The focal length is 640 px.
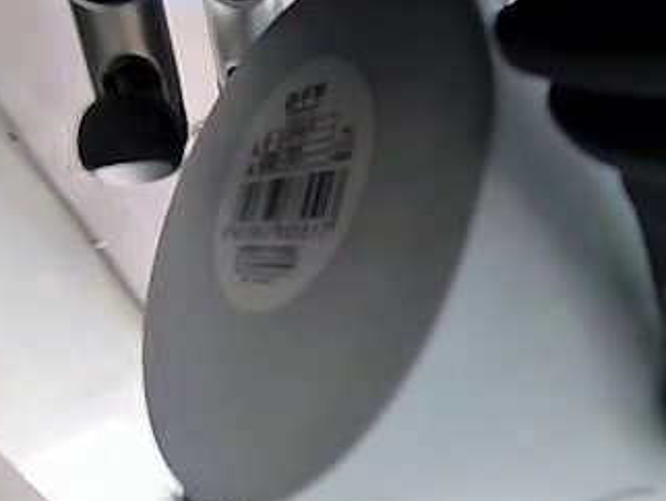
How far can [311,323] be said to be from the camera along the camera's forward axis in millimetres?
80

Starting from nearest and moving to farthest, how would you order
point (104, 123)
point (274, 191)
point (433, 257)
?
1. point (433, 257)
2. point (274, 191)
3. point (104, 123)

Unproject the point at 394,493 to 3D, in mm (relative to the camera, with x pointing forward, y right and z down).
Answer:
(78, 7, 30)

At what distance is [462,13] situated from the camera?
7.6cm

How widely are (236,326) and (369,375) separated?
0.028 metres

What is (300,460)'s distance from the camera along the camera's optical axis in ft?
0.253

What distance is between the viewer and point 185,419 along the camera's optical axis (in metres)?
0.098

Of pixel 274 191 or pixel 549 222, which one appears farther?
pixel 274 191

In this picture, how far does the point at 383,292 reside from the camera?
7.3 centimetres

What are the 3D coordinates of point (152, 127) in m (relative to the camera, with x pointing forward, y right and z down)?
(0.132, -0.037, -0.025)

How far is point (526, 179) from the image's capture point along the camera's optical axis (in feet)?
0.228

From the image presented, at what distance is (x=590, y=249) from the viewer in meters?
0.075

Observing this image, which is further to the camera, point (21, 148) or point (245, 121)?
point (21, 148)

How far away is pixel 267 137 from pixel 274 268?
24 mm

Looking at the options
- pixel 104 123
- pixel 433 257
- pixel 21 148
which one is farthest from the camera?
pixel 21 148

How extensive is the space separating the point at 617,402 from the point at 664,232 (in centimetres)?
2.6

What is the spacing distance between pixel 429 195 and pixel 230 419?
0.042m

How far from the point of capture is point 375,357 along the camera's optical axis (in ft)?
0.236

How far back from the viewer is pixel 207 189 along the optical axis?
0.113 m

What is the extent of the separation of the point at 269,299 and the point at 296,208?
13mm

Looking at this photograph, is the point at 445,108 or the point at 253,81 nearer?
the point at 445,108

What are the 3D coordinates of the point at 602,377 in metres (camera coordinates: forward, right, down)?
(0.080, 0.034, 0.016)

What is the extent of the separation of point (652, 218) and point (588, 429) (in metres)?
0.030
